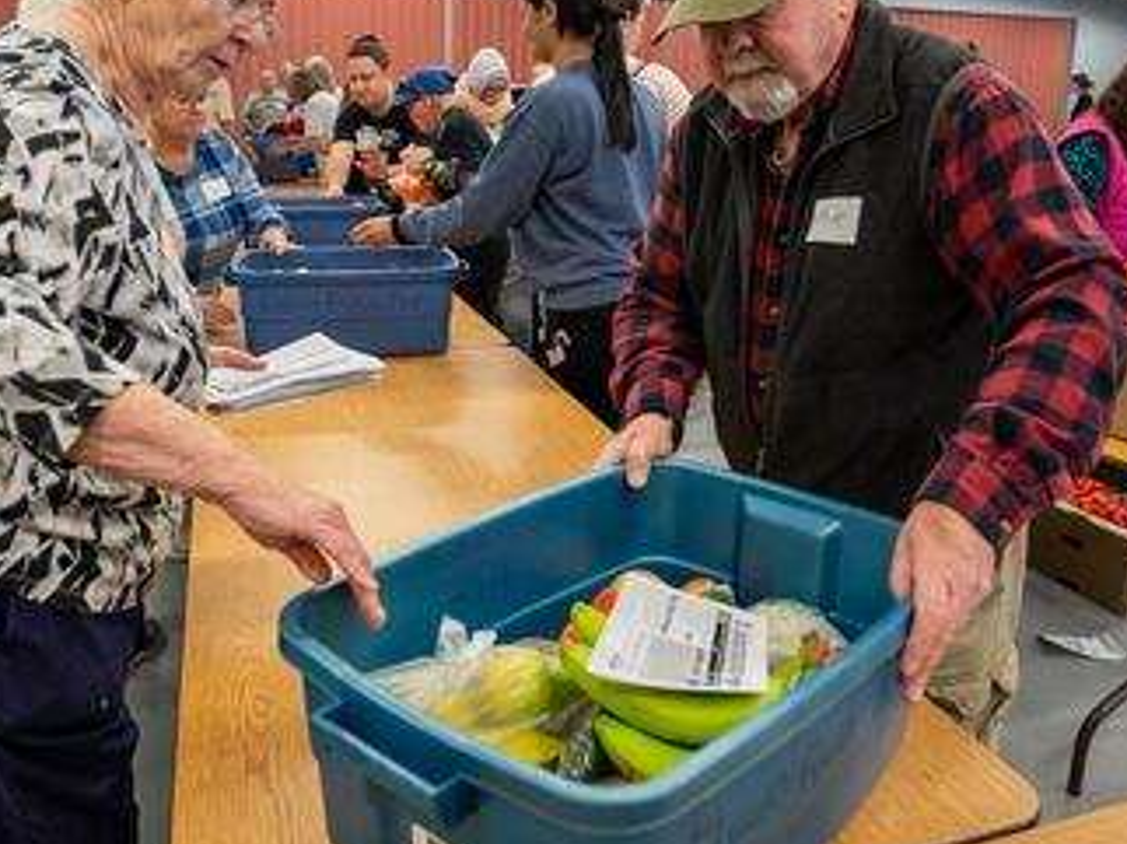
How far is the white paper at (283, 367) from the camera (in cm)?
227.3
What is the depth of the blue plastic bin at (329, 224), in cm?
366.4
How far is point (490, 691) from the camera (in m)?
0.79
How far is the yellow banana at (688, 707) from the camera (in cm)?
71.9
